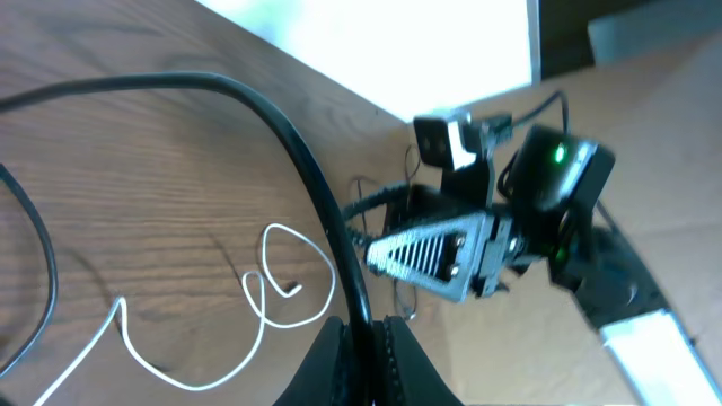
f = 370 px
Which lies at a shorter distance from the camera: the spot at (x=309, y=211) or the spot at (x=187, y=26)? The spot at (x=187, y=26).
Which lies at a shorter distance from the camera: the spot at (x=695, y=355) or the spot at (x=54, y=354)? The spot at (x=54, y=354).
Which lies at a shorter distance from the camera: the spot at (x=602, y=153) or the spot at (x=298, y=95)? The spot at (x=602, y=153).
depth from camera for the spot at (x=555, y=143)
(Unit: millimeters) Roughly 282 millimeters.
